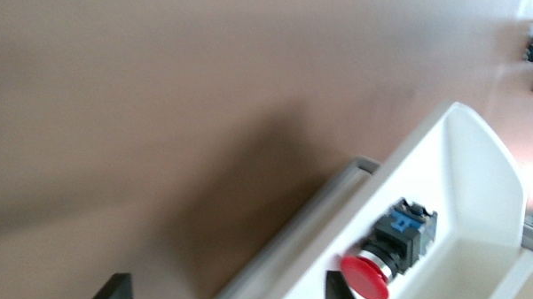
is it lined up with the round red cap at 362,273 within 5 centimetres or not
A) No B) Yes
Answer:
A)
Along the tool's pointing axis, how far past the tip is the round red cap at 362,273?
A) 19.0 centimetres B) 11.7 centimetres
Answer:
B)
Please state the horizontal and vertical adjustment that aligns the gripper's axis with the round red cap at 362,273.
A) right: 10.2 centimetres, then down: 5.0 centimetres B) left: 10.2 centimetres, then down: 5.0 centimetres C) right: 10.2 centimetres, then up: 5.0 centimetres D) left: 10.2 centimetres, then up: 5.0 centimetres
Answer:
A)
